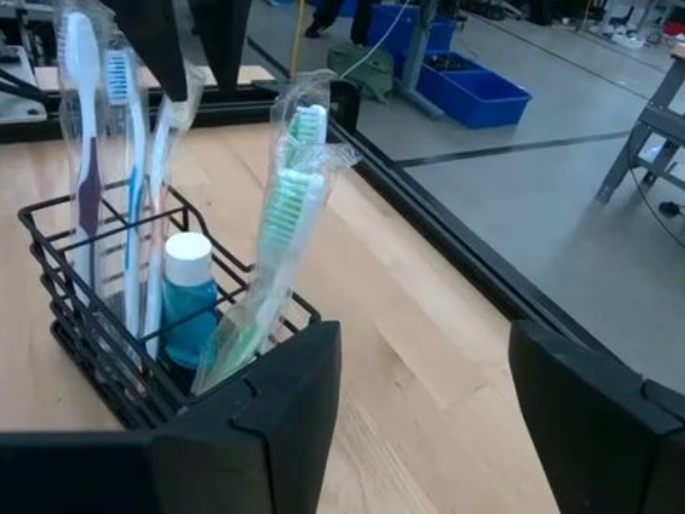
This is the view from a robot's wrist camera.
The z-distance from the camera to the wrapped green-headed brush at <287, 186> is 0.148 meters.
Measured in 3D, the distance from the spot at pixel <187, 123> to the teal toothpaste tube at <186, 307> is 0.114 meters.
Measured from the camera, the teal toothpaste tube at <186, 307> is 0.254 meters away.
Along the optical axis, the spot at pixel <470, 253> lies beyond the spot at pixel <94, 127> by 0.187 meters.
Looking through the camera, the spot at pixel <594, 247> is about 2.084 meters away.
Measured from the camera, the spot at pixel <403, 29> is 2.999 meters away.
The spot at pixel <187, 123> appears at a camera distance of 0.287 meters.
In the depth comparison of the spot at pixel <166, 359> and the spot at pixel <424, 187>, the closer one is the spot at pixel <166, 359>.
